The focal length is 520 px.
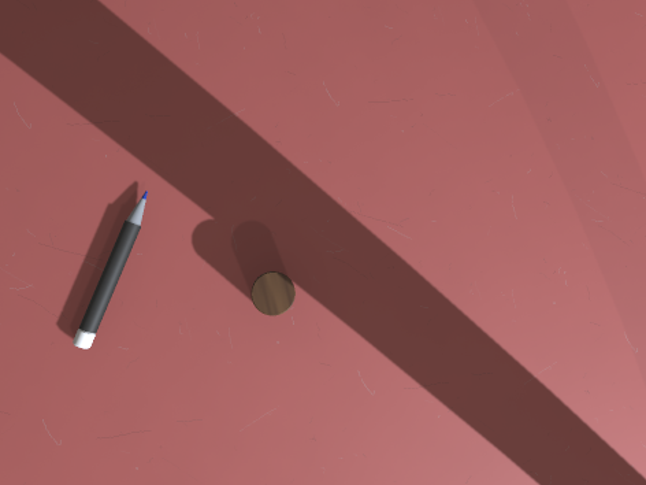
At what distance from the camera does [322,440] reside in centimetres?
31.7

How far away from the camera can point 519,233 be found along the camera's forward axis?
33.9 centimetres

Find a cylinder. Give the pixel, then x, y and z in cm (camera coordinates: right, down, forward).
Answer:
(273, 293), at (-2.8, 2.9, 29.2)

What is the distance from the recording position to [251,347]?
315 mm

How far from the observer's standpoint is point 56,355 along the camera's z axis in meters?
0.302

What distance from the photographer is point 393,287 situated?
0.327 meters

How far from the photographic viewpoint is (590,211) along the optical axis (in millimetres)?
346

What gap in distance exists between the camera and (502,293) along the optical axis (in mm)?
335

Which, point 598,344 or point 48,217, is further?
point 598,344

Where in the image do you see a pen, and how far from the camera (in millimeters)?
[110,277], 298 millimeters

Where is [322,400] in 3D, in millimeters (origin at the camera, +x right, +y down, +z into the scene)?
(0, 96, 318)

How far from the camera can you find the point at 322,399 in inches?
12.52

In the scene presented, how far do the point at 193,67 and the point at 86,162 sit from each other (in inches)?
3.33

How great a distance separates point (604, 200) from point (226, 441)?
0.288 m

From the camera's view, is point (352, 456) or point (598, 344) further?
point (598, 344)

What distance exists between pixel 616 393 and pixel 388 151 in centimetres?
21.9

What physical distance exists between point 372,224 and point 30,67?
0.727ft

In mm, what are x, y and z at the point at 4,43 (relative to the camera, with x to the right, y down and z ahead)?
(-184, -115, 307)
